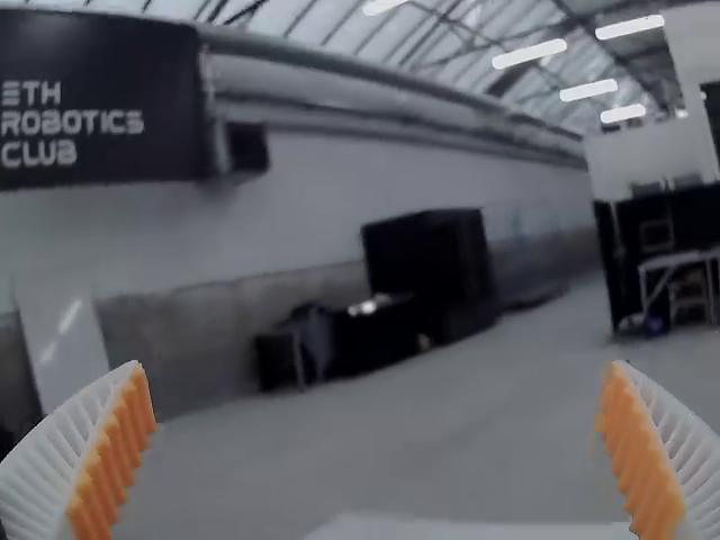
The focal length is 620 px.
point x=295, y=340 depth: 4.0 m
